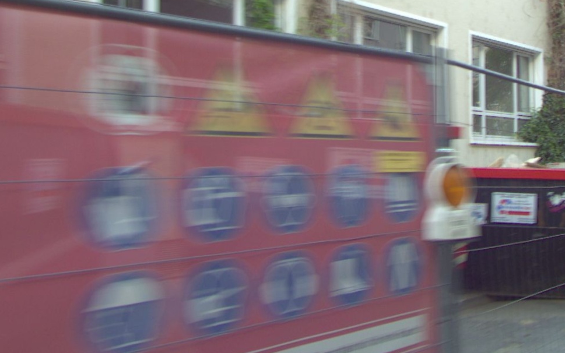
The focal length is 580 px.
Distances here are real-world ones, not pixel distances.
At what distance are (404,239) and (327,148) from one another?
812 centimetres

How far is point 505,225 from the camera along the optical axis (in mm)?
5916

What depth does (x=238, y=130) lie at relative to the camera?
80.2 inches

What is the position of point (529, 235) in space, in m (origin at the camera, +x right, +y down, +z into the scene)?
(2.58, 0.59, 5.95)

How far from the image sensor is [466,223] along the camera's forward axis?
5912 mm

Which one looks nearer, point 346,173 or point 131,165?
point 131,165

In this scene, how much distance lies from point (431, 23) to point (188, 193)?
8107 mm

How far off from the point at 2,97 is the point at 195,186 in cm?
205

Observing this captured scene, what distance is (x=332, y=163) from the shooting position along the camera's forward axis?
2.25 m

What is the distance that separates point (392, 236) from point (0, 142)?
8708mm

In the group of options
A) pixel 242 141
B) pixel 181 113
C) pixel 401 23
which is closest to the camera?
pixel 181 113

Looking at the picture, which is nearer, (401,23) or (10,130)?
(10,130)

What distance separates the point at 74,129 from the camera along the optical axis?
1.74m

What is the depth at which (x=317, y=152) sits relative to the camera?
222 cm

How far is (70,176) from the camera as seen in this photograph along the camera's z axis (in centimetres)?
169

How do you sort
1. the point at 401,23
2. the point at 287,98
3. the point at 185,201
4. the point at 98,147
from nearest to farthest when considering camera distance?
the point at 98,147 → the point at 287,98 → the point at 185,201 → the point at 401,23

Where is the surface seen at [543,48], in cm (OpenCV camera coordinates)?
(594, -280, 1272)

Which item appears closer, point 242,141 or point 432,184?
point 242,141

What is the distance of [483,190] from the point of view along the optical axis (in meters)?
5.89

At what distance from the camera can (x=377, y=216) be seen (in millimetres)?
9460

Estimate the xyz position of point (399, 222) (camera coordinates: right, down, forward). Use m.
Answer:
(2.01, 0.76, 9.84)

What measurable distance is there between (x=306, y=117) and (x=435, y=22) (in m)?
9.00

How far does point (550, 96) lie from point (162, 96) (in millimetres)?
12729
